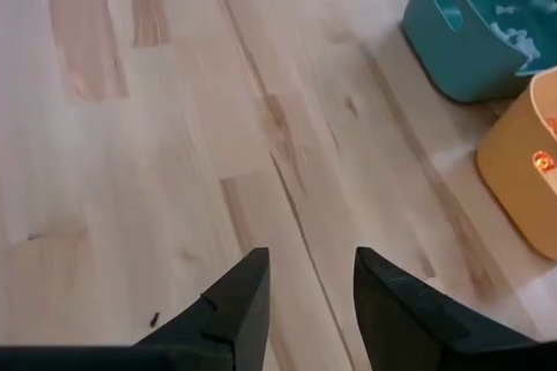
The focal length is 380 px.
Question: Would you say the teal bin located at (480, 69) is left or right of the gripper?
Answer: right

Question: Up or down, and how much, to bring the fingers in line with the teal bin in the wrist camera picture in centimeters?
Answer: up by 5.4

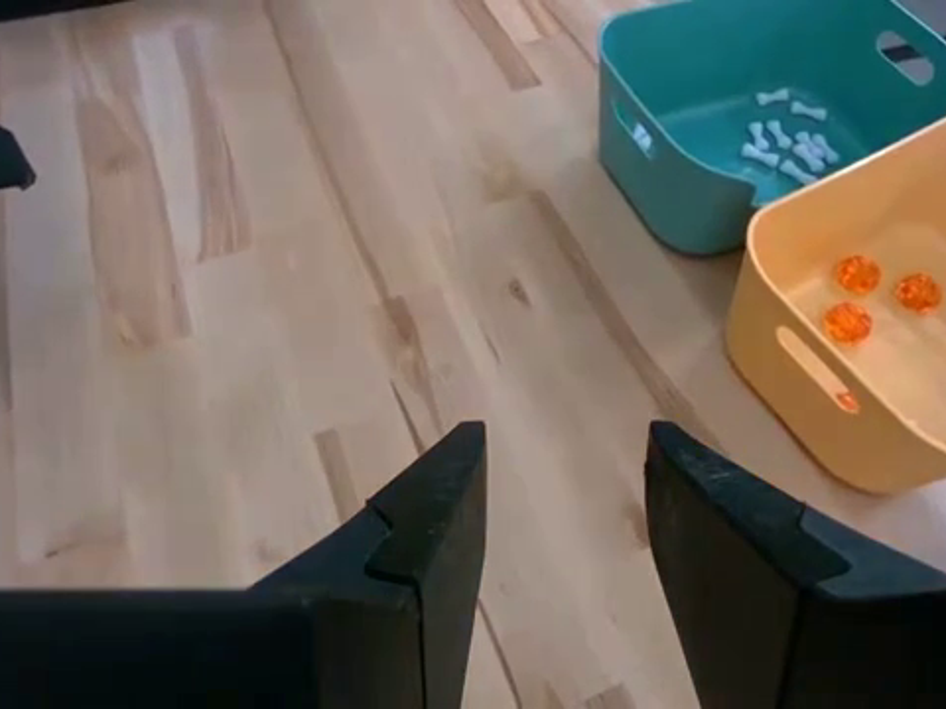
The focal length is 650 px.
Question: Would you say the small white plastic bone located at (801, 109) is left or right of the gripper?
Answer: right

Question: Up or down, and how much, to bring the fingers in line with the teal bin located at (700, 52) in the wrist camera picture in centimeters?
Answer: up by 9.4

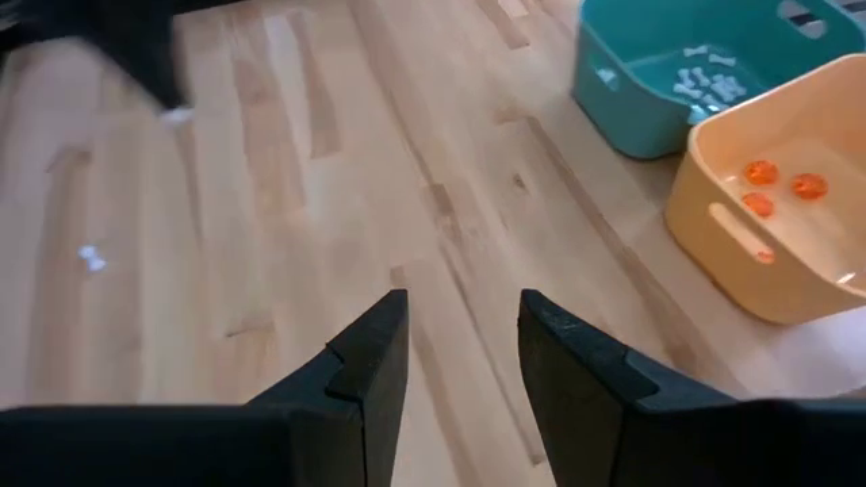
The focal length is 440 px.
Question: Would you say the teal bin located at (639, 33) is left or right of the gripper?
Answer: right

Question: Up or down, and how much, to bring the fingers in line with the teal bin in the wrist camera picture in centimeters?
Answer: up by 9.7

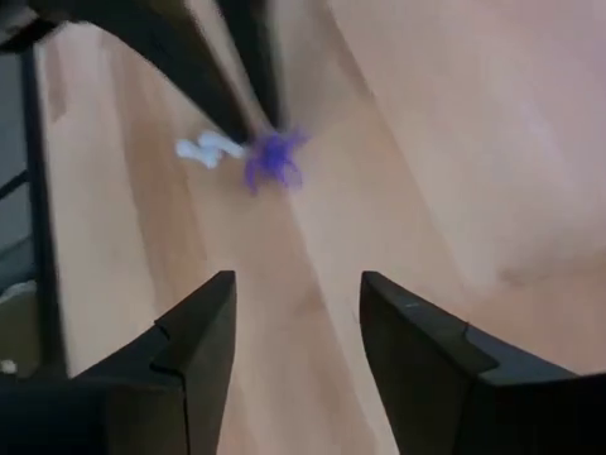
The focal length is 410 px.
Question: Up or down, and how much, to bring the fingers in line with the small purple spider in the wrist camera picture in centimeters?
Answer: up by 2.0

